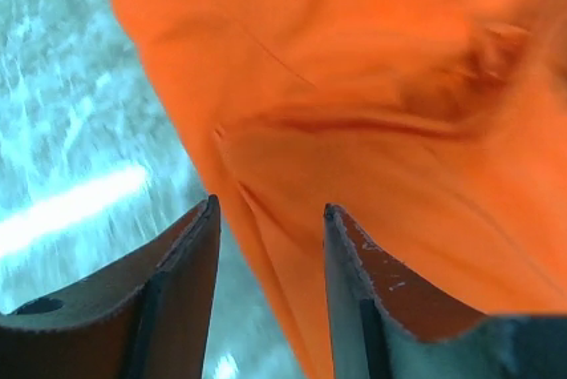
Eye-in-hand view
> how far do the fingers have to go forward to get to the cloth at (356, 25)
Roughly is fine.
Something like 0.14 m.
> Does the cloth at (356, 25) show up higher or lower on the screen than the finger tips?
In the photo, the cloth at (356, 25) appears higher than the finger tips.
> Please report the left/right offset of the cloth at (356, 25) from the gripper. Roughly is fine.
That's 0.04 m right.
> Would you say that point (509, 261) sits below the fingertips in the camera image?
Yes.
